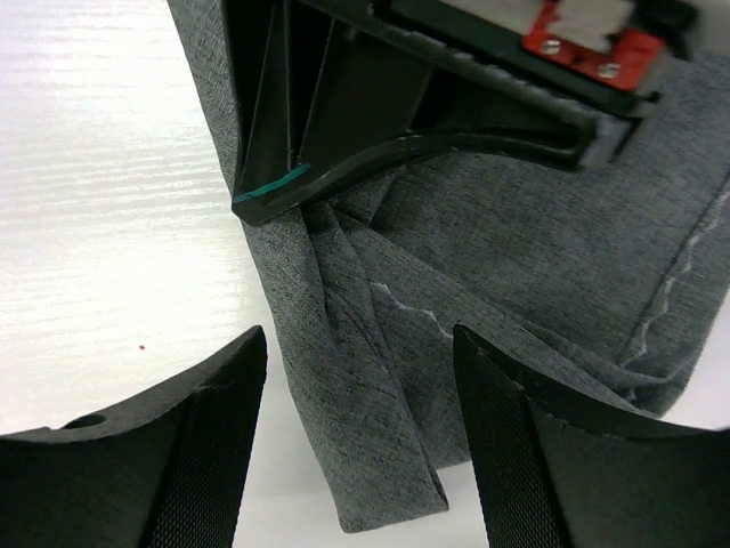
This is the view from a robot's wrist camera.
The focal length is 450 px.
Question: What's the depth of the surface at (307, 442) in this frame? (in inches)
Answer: 8 inches

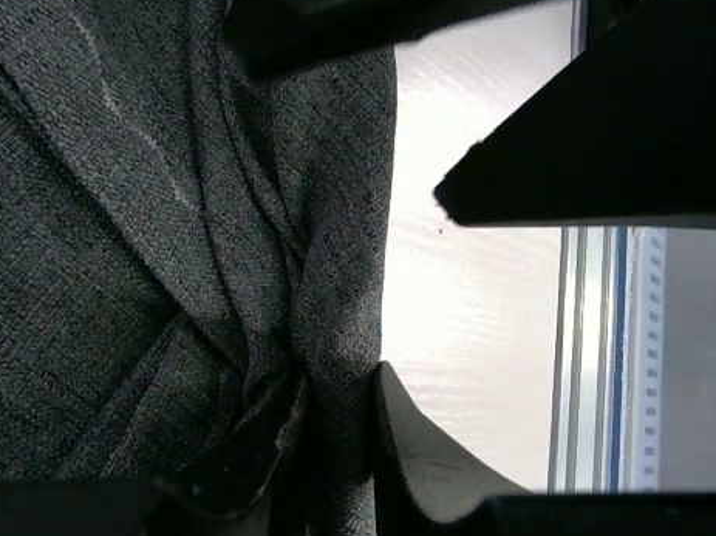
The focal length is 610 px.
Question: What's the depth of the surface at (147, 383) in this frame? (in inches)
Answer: 5 inches

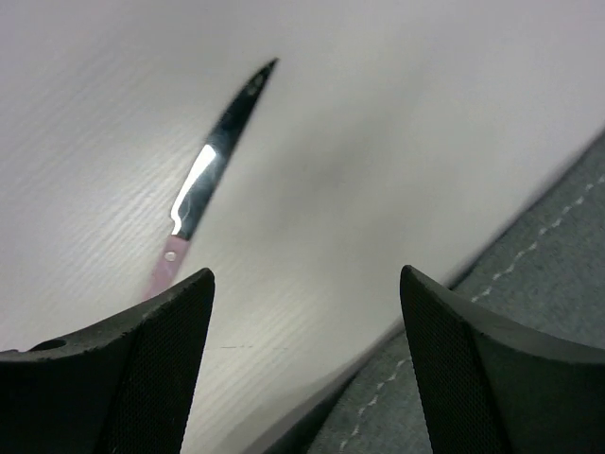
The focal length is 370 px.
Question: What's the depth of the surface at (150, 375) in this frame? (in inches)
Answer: 4 inches

